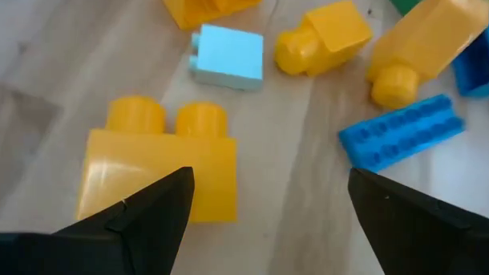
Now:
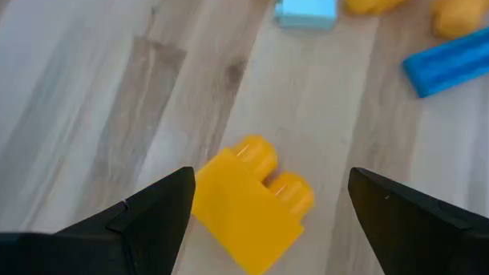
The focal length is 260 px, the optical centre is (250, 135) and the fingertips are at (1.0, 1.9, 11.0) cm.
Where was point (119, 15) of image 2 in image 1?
out of view
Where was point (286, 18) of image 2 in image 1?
[202, 76]
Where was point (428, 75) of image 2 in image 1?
[365, 150]
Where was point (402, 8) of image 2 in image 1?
[339, 71]
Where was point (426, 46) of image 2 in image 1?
[363, 115]
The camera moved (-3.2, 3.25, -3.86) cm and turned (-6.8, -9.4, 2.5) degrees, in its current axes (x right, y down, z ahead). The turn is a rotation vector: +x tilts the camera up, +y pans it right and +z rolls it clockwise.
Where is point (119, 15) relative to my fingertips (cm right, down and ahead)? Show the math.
In image 1: out of view, so can't triangulate
Depth ≈ 19.1 cm
Right of the camera ≈ -9.8 cm
Down from the camera ≈ -8.9 cm
Offset = (right, down, depth) - fingertips = (-9.8, -8.9, 19.1) - (1.0, 1.9, 11.0) = (-10.8, -10.8, 8.1) cm
Between the fingers? no
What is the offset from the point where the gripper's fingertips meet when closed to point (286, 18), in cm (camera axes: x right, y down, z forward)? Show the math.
In image 1: (202, 76)
Lens distortion: small
With the camera's turn undone = (202, 76) rotated by (6.8, 9.4, -2.5) degrees = (241, 45)
Disparity in x = 241 - 286 = -45 px
Pixels from centre = 241 - 250 = -9 px
Depth = (focal length · move right - pixels from centre · move ahead) / disparity = (260 · (-3.2) - (-9) · (-3.86)) / (-45) = (-832 - 34.74) / (-45) = -866.74 / (-45) = 19.3 cm
Right of the camera = (x - centre x) · depth / focal length = (286 - 250) · 19.3 / 260 = 2.7 cm
Down from the camera = (y - centre y) · depth / focal length = (18 - 135) · 19.3 / 260 = -8.7 cm
Offset = (right, down, depth) - fingertips = (2.7, -8.7, 19.3) - (1.0, 1.9, 11.0) = (1.7, -10.6, 8.3) cm
Between the fingers? no
